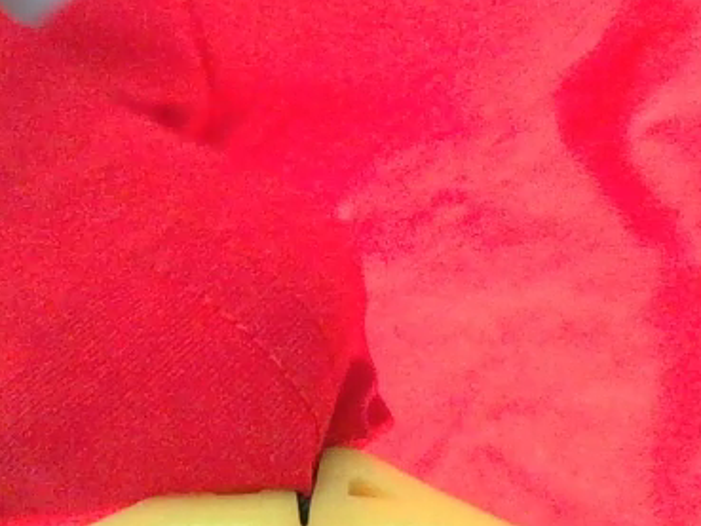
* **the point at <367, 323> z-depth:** 152 millimeters.
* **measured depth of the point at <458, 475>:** 160 millimeters.
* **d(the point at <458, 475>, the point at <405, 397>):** 20 millimeters.
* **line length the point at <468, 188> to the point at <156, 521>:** 94 millimeters.
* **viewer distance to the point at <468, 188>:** 148 millimeters.
